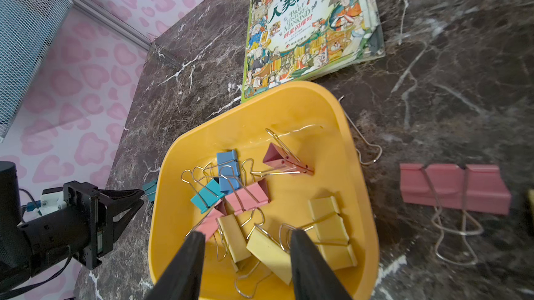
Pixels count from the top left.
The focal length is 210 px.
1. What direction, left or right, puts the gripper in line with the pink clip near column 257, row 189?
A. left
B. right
B
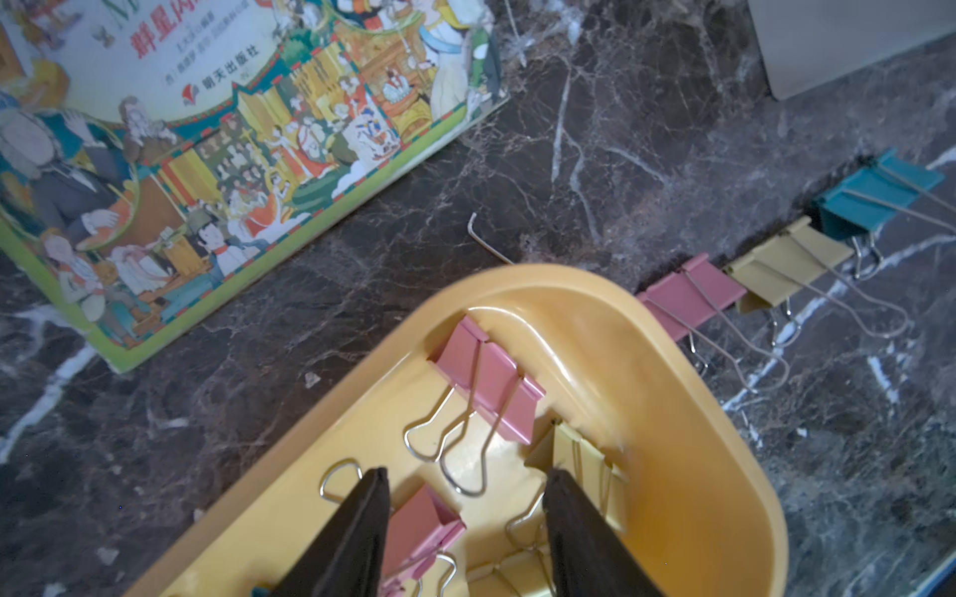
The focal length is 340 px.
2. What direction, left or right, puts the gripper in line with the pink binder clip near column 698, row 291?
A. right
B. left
A
